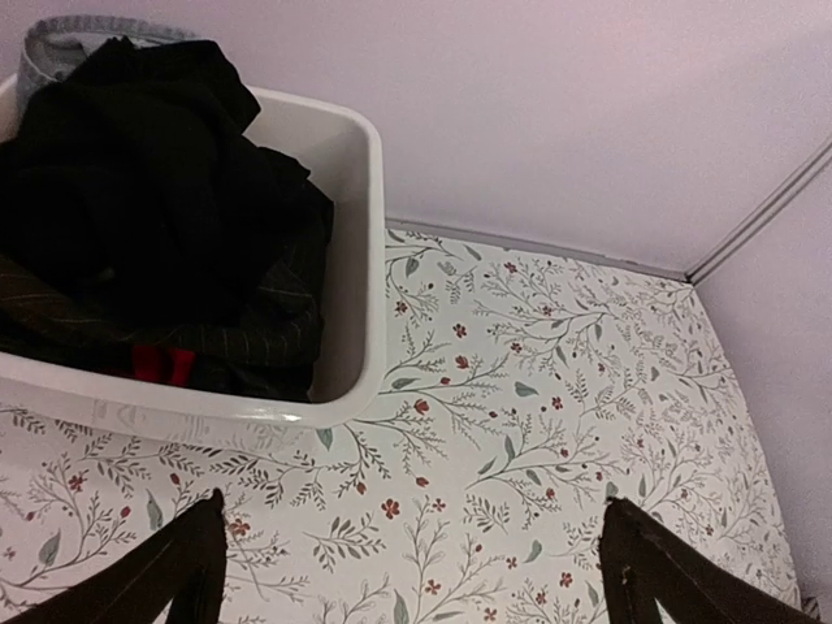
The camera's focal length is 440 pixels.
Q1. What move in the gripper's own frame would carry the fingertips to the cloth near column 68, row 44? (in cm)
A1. left: 27.4, up: 17.3, forward: 23.8

